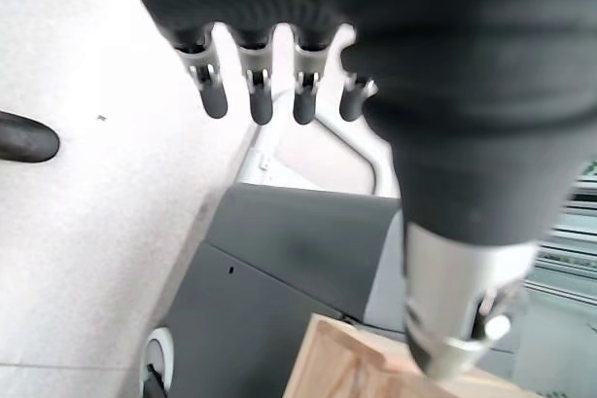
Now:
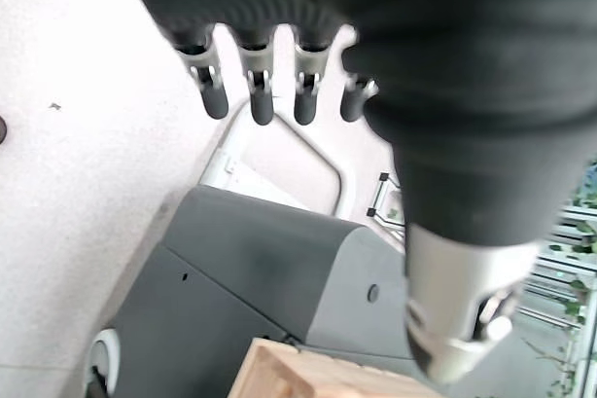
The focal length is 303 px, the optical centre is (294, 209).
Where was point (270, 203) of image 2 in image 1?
[310, 192]
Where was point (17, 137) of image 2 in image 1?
[69, 149]
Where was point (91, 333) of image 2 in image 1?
[145, 333]
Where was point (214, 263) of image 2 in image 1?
[258, 254]
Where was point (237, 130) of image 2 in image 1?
[268, 129]
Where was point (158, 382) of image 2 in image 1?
[212, 375]
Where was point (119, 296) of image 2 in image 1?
[168, 296]
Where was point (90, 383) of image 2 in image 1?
[147, 381]
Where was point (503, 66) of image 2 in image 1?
on the gripper
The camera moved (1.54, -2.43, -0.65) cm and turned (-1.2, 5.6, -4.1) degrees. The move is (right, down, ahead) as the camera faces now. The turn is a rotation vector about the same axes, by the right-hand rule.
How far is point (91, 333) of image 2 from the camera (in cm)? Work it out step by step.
In image 1: (145, 333)
Lens distortion: small
With the camera's turn undone = (145, 333) rotated by (1.2, -5.6, 4.1) degrees = (99, 320)
Disparity in y = 320 − 333 = -13 px
Pixels from centre = 320 − 209 = 111 px
Depth = (focal length × move down − pixels from centre × move ahead) / disparity = (303 × (-2.43) − 111 × (-0.65)) / (-13) = (-736.29 − (-72.15)) / (-13) = -664.14 / (-13) = 51.1 cm
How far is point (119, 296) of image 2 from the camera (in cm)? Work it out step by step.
In image 1: (168, 296)
Lens distortion: small
With the camera's turn undone = (168, 296) rotated by (1.2, -5.6, 4.1) degrees = (126, 283)
Disparity in y = 283 − 296 = -13 px
Pixels from centre = 283 − 209 = 74 px
Depth = (focal length × move down − pixels from centre × move ahead) / disparity = (303 × (-2.43) − 74 × (-0.65)) / (-13) = (-736.29 − (-48.1)) / (-13) = -688.19 / (-13) = 52.9 cm
